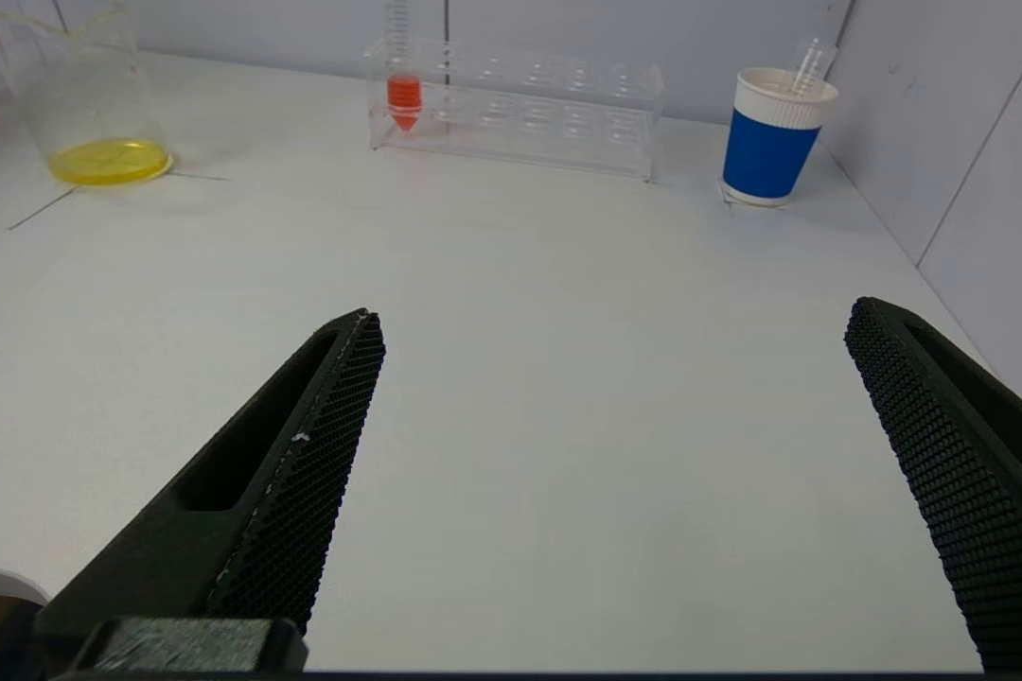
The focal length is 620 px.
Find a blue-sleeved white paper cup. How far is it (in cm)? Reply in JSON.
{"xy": [775, 119], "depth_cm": 45.4}
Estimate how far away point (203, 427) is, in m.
0.266
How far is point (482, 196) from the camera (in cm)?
46.4
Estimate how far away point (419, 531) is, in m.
0.238
